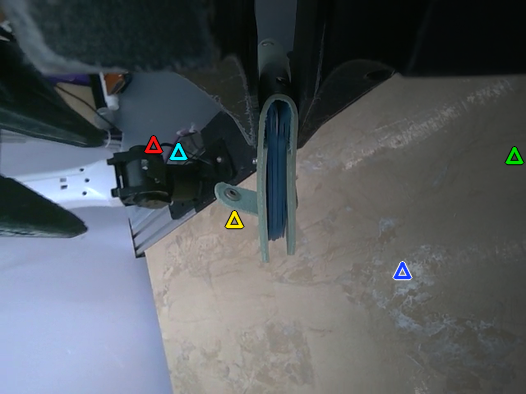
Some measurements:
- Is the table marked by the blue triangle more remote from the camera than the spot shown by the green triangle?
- yep
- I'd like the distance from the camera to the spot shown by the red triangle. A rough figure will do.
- approx. 69 cm
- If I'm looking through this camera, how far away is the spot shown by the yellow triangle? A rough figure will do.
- approx. 51 cm
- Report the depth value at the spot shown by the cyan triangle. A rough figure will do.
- approx. 60 cm
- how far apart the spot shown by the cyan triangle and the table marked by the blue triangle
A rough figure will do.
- approx. 44 cm
